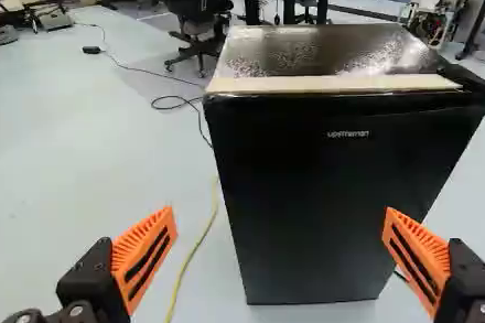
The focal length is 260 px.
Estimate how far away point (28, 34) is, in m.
3.65
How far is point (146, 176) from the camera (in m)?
1.43
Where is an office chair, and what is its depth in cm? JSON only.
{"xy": [197, 6], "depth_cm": 204.3}
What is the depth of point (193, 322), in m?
0.88
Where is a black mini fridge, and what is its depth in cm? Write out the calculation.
Location: (324, 182)
Endpoints: (216, 166), (458, 161)
Size in pixels = √((458 - 216)² + (166 - 161)²) = 242 px
Actual size ≈ 46.0 cm
Depth = focal length × actual size / size in pixels = 260 × 46.0 / 242 = 49.4 cm
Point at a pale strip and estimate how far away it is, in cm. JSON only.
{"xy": [330, 84], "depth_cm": 44.6}
